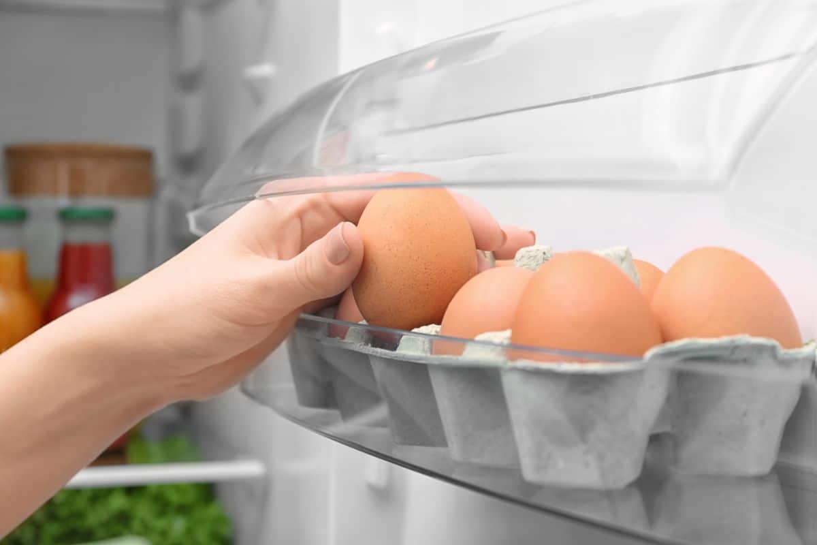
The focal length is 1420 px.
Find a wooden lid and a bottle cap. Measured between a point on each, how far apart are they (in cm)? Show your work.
Wooden lid: pixel (78, 170), depth ≈ 101.3 cm
Bottle cap: pixel (86, 214), depth ≈ 95.6 cm
Offset in the image plane ≈ 3.9 cm
Depth offset = 101.3 − 95.6 = 5.7 cm
Straight-line distance = √(offset in the image plane² + depth offset²) = √(3.9² + 5.7²) = 6.9 cm
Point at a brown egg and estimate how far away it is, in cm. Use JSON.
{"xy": [583, 310], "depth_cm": 52.1}
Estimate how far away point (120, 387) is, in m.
0.66
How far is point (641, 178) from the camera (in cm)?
49.3
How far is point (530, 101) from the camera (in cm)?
54.7
